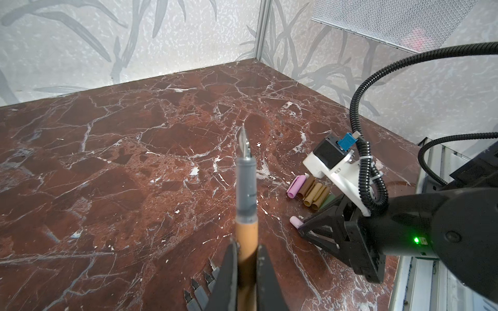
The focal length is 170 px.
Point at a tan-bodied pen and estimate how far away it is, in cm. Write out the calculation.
Position in the image: (246, 218)
Edge pixels: (235, 217), (257, 217)
Size in pixels = 257 - 235 = 22 px
True size ≈ 1.1 cm
Distance from the camera = focal length · true size / size in pixels = 170 · 1.1 / 22 = 8.5 cm
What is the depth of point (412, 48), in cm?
43.2
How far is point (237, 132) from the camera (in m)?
0.428
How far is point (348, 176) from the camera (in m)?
0.207
